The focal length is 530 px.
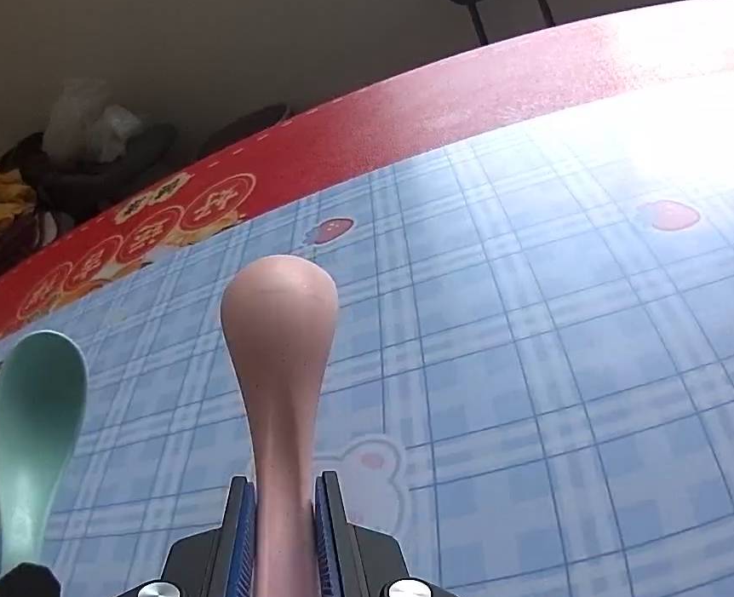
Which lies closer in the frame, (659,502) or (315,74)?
(659,502)

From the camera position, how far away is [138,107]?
115.0 cm

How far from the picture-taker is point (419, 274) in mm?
236

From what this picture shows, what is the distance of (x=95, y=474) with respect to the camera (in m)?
0.21

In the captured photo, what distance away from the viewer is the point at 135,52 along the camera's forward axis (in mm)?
1069

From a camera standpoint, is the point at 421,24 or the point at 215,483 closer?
the point at 215,483

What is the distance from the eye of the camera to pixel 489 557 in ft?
0.42

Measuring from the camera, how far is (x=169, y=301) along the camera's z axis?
314mm

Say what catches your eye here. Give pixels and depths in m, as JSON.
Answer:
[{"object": "pink plastic spoon", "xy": [283, 350], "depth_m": 0.141}]

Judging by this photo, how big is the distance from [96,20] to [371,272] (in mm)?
1185

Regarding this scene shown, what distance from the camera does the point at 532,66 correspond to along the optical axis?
0.39m

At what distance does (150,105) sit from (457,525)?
4.165 ft

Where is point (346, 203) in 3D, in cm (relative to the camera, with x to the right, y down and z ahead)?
(-1.1, -5.7, 31.6)

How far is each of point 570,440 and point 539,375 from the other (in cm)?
2.8

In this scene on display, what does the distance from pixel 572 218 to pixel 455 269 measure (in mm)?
60

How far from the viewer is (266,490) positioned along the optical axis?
11.6 cm

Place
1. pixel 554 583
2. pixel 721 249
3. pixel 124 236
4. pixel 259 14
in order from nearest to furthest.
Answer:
1. pixel 554 583
2. pixel 721 249
3. pixel 124 236
4. pixel 259 14

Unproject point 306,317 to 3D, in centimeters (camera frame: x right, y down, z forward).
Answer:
(-1.7, 0.5, 14.7)
